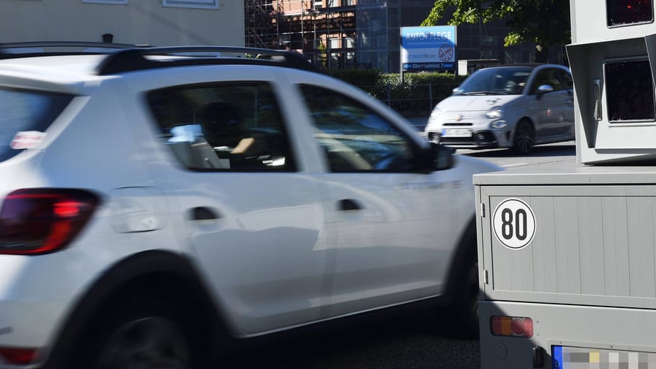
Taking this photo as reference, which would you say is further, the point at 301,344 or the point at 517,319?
the point at 301,344

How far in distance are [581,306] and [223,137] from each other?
2.02 metres

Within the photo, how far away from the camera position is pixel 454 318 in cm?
723

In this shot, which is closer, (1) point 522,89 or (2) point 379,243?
(2) point 379,243

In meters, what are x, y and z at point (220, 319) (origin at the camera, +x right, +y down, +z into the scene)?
(-0.49, 0.62, 5.59)

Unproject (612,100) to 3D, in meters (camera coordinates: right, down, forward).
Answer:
(1.16, -0.34, 4.87)

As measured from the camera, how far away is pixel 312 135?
20.5 feet

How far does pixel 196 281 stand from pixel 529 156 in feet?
53.3

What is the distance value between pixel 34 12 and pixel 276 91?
28.9m

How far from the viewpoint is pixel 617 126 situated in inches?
191

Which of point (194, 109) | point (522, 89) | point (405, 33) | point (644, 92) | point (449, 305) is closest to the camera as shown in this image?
point (644, 92)

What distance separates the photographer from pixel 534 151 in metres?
22.4

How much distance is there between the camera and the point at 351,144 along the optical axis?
6456 mm

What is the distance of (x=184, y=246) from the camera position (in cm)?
539

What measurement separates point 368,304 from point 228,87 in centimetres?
139

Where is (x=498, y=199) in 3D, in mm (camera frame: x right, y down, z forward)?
(692, 62, 4849)

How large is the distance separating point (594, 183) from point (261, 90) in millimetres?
2107

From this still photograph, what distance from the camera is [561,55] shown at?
4492cm

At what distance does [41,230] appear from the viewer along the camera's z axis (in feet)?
16.2

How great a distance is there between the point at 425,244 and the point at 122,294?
2125 millimetres

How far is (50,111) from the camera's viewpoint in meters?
5.22

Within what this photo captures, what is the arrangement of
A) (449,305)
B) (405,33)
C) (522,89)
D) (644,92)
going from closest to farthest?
(644,92) → (449,305) → (522,89) → (405,33)

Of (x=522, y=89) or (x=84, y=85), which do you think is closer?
(x=84, y=85)
